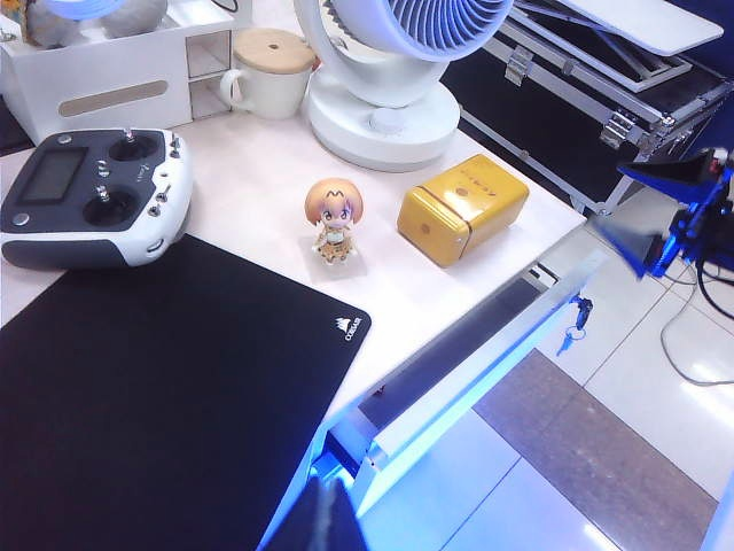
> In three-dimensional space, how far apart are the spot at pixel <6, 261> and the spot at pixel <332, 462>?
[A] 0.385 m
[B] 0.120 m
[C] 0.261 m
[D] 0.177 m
[A] 0.385 m
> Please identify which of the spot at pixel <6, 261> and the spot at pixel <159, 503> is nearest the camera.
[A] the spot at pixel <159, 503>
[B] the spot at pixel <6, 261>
[A] the spot at pixel <159, 503>
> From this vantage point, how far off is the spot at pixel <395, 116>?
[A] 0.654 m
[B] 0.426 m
[A] 0.654 m
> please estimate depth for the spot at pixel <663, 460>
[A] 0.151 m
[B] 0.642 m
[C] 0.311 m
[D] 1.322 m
[D] 1.322 m
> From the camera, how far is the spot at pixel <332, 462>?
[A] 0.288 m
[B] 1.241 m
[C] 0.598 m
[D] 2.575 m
[C] 0.598 m
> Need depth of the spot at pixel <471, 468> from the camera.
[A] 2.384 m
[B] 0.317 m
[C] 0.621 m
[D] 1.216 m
[D] 1.216 m
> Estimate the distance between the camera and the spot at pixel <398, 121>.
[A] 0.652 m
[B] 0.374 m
[A] 0.652 m
